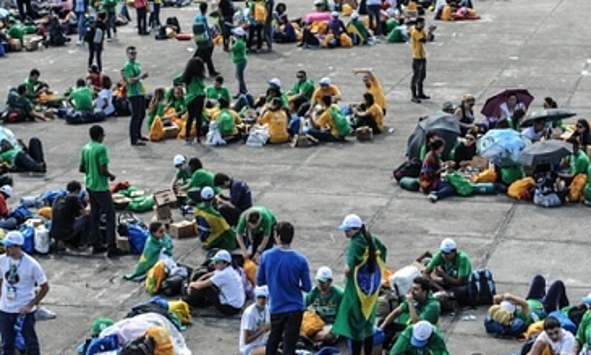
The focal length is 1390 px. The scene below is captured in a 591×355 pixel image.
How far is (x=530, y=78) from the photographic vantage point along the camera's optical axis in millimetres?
30395

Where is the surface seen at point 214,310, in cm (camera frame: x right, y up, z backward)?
(-98, -160, -1673)

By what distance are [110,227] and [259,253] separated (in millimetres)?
2638

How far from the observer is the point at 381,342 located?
49.4 ft

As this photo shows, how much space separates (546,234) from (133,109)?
29.0 ft

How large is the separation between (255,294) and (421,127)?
24.3 ft

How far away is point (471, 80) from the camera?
30.4 meters

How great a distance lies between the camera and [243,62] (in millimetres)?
28137

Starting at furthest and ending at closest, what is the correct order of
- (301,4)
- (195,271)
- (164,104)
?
(301,4) → (164,104) → (195,271)

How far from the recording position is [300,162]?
23.7m

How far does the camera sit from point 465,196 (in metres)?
21.2

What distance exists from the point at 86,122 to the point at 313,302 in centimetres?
1282

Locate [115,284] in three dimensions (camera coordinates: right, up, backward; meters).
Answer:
(-2.31, -1.38, -17.84)

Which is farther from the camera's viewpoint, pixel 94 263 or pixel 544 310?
pixel 94 263

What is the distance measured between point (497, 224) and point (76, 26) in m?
21.1

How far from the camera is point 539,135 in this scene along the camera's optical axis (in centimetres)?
2228

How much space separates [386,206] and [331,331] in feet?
20.1

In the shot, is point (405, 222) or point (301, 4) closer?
point (405, 222)

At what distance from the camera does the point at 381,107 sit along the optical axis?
2544 cm

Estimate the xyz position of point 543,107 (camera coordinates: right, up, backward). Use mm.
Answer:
(4740, 1331, -26679)

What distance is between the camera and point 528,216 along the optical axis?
66.4ft

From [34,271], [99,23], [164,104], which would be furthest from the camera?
[99,23]

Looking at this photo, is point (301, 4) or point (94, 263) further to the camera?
point (301, 4)
